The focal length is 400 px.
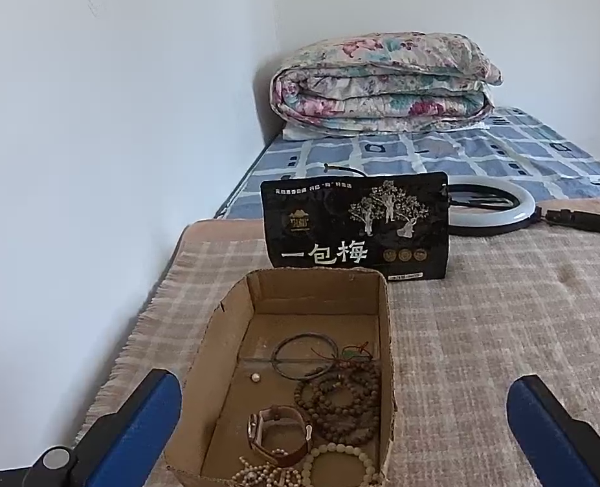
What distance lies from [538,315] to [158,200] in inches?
22.90

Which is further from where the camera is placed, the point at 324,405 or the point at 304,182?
the point at 304,182

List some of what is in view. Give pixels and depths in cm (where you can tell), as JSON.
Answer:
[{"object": "thin dark bangle", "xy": [305, 356]}, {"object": "black snack bag", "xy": [356, 226], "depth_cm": 50.5}, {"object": "shallow cardboard box", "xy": [320, 284], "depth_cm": 46.1}, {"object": "folded floral quilt", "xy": [382, 83], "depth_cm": 116.7}, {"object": "small pearl", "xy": [255, 376], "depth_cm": 39.5}, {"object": "brown strap", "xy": [276, 432], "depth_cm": 33.6}]

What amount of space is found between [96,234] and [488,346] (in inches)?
19.19

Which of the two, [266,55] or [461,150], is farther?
[266,55]

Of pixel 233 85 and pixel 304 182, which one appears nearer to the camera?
pixel 304 182

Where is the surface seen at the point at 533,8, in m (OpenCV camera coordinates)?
(0.977, -1.050, 1.300)

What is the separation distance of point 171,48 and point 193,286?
1.447 feet

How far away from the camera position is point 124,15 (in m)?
0.494

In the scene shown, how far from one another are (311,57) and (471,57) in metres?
0.491

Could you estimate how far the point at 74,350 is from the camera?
40.0 centimetres

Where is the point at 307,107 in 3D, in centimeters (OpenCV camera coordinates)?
(1.9, -42.4, 119.8)

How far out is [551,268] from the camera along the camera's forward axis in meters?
0.489

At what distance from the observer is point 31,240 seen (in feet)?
1.148

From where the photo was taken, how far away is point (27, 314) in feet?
1.096

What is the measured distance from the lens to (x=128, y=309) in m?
0.522

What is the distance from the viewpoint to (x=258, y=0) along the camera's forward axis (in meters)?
1.230

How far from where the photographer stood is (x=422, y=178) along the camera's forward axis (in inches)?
18.20
